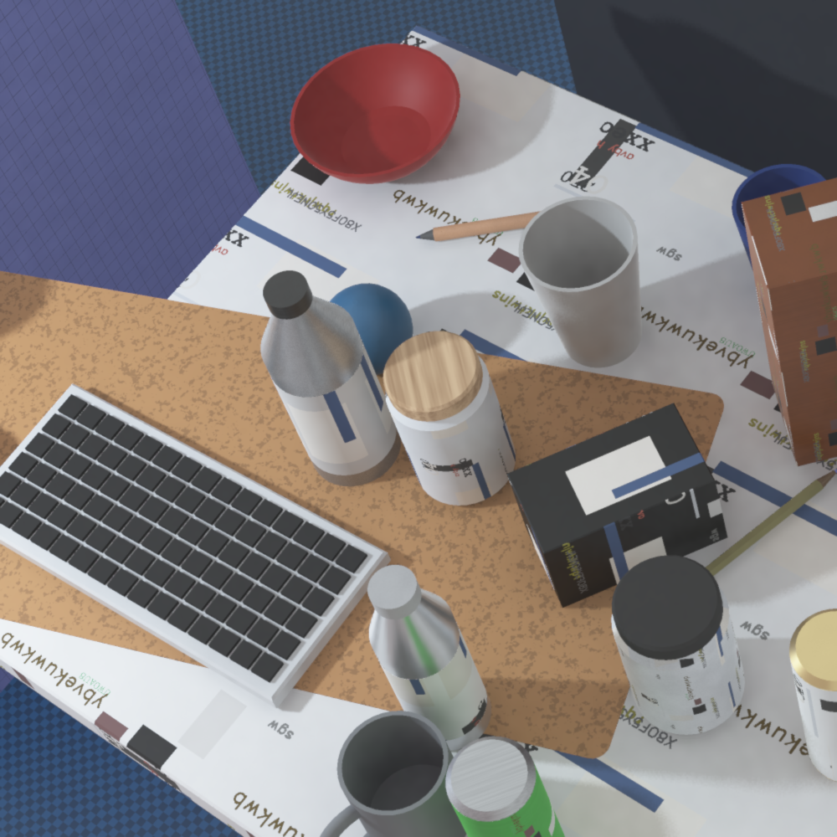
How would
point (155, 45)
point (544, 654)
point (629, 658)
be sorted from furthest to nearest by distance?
point (155, 45), point (544, 654), point (629, 658)

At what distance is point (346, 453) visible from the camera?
1.576 meters

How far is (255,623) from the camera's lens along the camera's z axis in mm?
1545

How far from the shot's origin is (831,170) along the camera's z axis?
193.8 centimetres

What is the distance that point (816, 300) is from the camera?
1394 mm

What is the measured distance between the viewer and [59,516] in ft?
5.354

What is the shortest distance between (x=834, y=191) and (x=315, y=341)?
1.135 feet

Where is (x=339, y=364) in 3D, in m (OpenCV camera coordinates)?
(-0.052, -0.035, 1.505)

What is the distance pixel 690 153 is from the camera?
5.614 ft

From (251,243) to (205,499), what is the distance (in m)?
0.240

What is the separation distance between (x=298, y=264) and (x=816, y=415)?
0.442 metres

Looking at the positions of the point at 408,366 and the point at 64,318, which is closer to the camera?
the point at 408,366

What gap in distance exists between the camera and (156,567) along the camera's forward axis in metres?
1.589

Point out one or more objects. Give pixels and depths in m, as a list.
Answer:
- bottle (426,656): 1.381 m
- box (618,503): 1.468 m

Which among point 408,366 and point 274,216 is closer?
point 408,366

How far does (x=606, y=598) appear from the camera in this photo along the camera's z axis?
1.515 m

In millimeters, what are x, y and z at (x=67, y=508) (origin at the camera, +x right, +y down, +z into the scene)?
(-250, 64, 1634)

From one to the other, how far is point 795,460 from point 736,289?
15.7 centimetres
